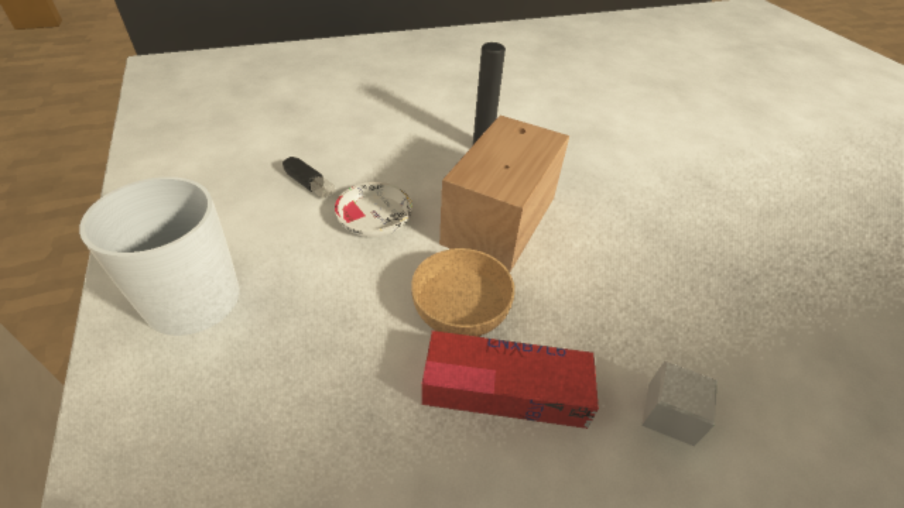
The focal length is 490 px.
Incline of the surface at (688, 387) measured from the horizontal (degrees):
0
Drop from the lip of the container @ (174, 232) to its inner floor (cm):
6.4
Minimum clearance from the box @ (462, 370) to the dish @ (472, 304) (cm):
0.6
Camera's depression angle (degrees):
46
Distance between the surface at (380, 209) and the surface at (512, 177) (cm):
10.5
